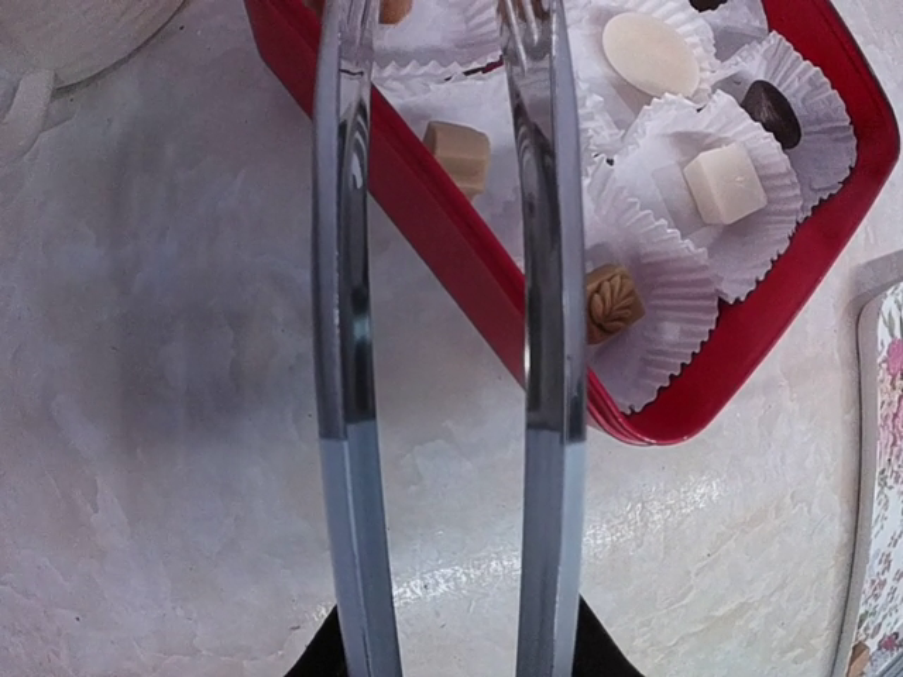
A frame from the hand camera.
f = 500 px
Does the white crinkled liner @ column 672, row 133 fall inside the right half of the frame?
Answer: yes
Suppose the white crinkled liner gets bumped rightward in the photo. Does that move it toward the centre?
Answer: no
